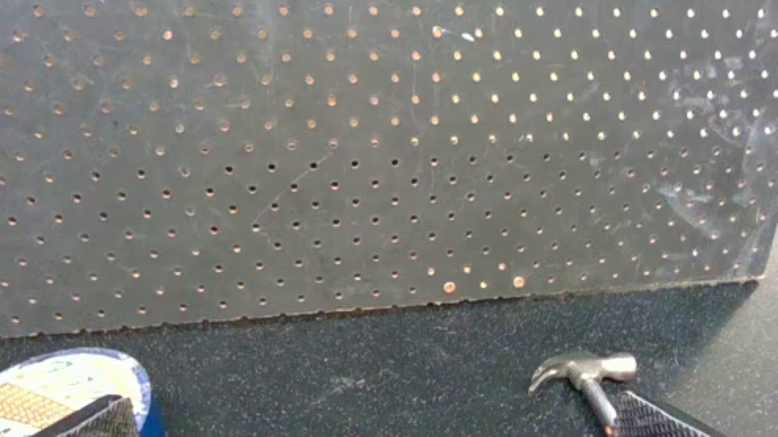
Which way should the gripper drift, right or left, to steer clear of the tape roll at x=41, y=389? Right.
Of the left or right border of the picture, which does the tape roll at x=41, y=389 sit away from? Right.
